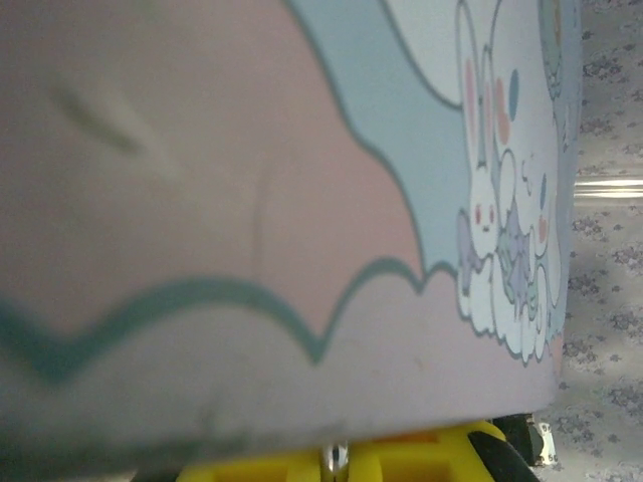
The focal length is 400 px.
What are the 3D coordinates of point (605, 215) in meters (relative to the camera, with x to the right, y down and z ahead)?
(0.507, -0.048, 0.708)

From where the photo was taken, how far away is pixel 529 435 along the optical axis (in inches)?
7.30

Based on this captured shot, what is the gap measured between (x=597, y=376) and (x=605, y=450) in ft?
0.337

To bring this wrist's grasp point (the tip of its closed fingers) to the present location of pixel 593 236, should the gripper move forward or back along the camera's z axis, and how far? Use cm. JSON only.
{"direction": "forward", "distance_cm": 60.8}

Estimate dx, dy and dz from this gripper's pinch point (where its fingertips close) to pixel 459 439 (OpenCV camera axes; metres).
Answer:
(0.019, -0.005, -0.034)

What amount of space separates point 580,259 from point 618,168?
0.176m

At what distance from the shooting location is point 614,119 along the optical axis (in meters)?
0.607

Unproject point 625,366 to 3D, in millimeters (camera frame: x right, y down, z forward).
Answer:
(452, 188, 589)

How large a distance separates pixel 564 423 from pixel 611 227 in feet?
1.151

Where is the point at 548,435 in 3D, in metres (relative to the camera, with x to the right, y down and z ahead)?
(0.113, 0.098, 0.198)

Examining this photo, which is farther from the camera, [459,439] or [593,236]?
[593,236]

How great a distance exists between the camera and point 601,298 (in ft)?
2.125

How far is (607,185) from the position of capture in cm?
71.3

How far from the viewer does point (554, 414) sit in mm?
599

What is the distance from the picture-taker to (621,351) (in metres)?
0.600

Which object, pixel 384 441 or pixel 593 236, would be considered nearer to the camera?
pixel 384 441

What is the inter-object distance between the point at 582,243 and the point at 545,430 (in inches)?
24.47

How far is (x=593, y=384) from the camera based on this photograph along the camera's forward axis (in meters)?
0.596

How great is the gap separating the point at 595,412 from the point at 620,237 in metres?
0.301

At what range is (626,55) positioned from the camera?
0.514m

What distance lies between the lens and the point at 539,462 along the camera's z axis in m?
0.183

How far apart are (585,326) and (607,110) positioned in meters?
0.342

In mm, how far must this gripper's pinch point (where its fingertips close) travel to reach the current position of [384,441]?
33
